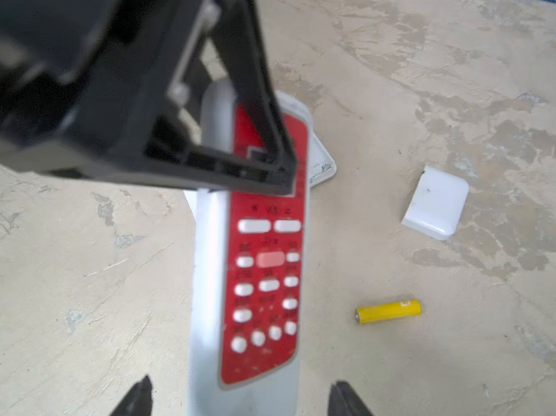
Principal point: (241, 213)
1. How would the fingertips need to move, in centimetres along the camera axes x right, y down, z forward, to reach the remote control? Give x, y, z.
(0.5, -4.6, 3.0)
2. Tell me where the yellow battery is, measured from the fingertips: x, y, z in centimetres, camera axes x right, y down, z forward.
(11.0, 1.0, 13.6)
